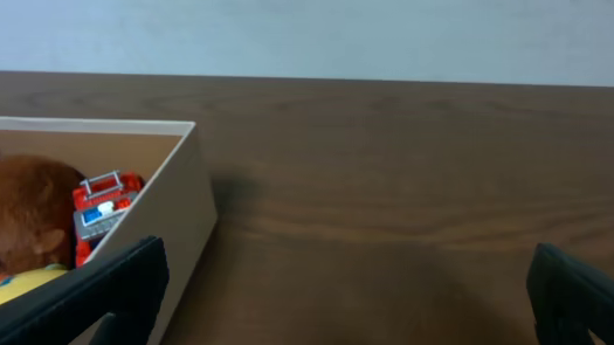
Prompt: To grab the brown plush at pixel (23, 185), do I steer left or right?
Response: Left

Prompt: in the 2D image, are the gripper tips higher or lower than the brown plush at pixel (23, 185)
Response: Lower

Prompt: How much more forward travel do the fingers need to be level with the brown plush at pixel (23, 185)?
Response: Roughly 14.8 cm

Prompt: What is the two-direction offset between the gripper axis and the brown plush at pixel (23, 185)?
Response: Left 22.1 cm / down 7.0 cm

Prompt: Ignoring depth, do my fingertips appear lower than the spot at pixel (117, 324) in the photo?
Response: No

